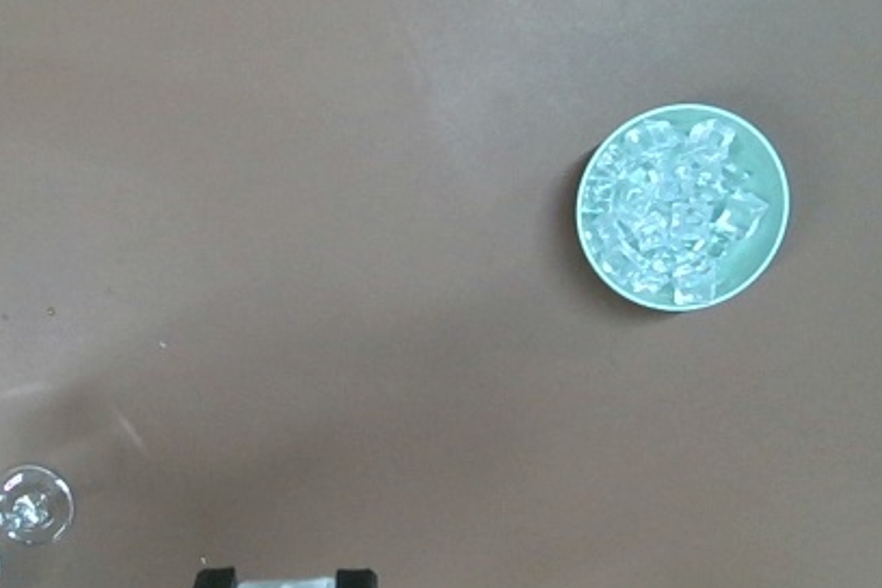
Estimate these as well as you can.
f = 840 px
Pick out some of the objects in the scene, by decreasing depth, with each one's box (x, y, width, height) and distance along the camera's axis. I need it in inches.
1. clear ice cube: [599, 240, 47, 41]; 22.4 in
2. clear ice cube: [582, 179, 34, 33]; 22.4 in
3. clear ice cube: [631, 208, 41, 47]; 22.4 in
4. clear ice cube: [627, 266, 43, 32]; 22.3 in
5. clear ice cube: [620, 158, 44, 34]; 22.3 in
6. clear ice cube: [668, 201, 43, 50]; 22.2 in
7. clear ice cube: [672, 259, 46, 48]; 22.1 in
8. clear ice cube: [623, 119, 58, 34]; 22.1 in
9. clear ice cube: [713, 190, 57, 50]; 21.9 in
10. clear ice cube: [687, 119, 50, 37]; 21.7 in
11. mint green bowl: [575, 104, 214, 209]; 21.5 in

